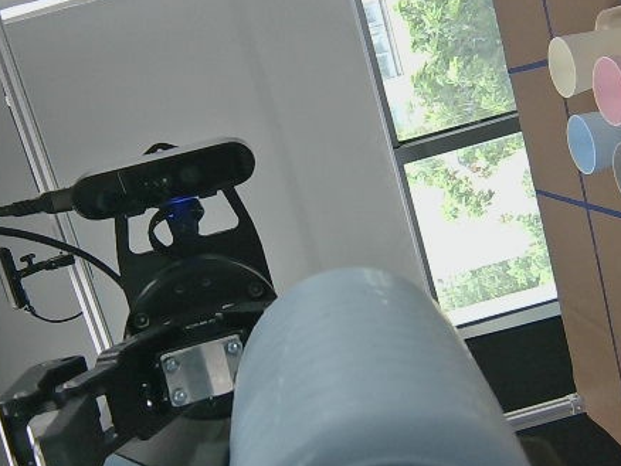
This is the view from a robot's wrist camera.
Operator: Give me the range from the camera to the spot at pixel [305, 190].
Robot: Around 2.477 m.
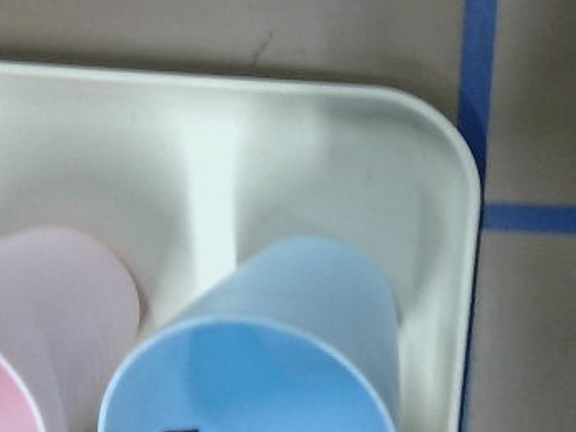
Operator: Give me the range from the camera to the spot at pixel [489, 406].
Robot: Around 0.268 m.
